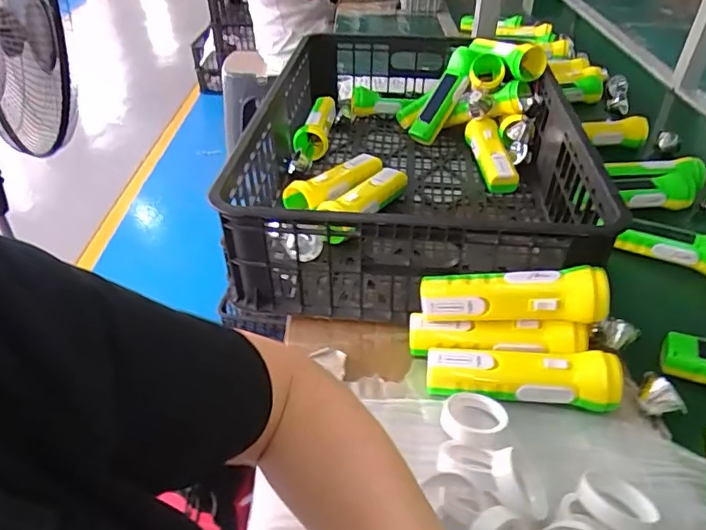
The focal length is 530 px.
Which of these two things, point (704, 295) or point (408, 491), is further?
point (704, 295)

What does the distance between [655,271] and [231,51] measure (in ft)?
3.98

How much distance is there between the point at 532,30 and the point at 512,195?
44.9cm

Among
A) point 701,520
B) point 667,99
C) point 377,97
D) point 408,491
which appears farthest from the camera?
point 667,99

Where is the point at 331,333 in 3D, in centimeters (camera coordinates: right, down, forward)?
(-2.2, 7.0, 53.7)

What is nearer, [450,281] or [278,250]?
[450,281]

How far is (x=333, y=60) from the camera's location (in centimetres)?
77.1

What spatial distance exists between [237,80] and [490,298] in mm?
1094

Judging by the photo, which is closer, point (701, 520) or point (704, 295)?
point (701, 520)

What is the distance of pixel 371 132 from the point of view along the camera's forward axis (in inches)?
31.54

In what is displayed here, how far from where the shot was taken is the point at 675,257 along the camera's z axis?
0.59 m

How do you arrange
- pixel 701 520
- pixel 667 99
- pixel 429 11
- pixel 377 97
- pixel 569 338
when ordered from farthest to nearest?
pixel 429 11 > pixel 667 99 > pixel 377 97 > pixel 569 338 > pixel 701 520

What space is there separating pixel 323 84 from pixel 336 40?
8.3 centimetres

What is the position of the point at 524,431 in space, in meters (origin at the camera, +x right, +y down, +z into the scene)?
(0.144, 0.141, 0.445)

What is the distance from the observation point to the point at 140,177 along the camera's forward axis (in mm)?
1904

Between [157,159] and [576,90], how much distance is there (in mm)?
1484

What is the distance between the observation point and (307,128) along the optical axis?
28.04 inches

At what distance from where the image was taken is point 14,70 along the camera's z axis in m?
0.72

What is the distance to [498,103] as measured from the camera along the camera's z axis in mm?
718

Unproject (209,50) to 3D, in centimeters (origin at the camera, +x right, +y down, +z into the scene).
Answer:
(-43.3, -64.7, 159.2)

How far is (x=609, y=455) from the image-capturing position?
1.405 feet

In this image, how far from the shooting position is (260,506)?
39.3cm

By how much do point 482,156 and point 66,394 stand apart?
0.63 meters
